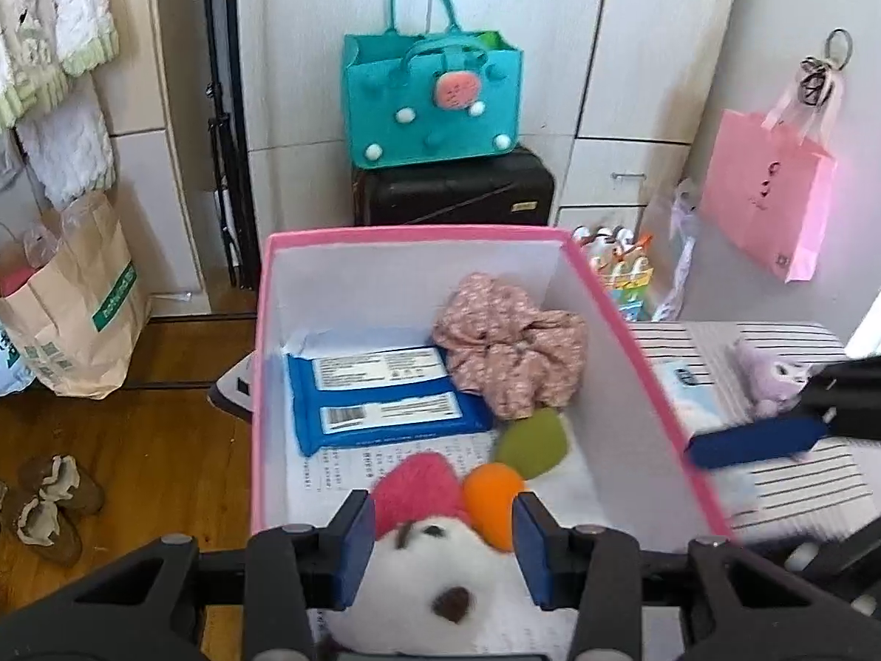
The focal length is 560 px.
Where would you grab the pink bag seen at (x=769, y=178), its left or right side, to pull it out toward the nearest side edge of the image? right
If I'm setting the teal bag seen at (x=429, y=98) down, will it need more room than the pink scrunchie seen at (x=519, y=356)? yes
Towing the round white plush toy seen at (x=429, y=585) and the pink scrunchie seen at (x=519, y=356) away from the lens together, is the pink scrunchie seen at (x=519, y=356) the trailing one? no
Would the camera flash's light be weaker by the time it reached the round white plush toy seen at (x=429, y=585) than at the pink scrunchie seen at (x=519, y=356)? no
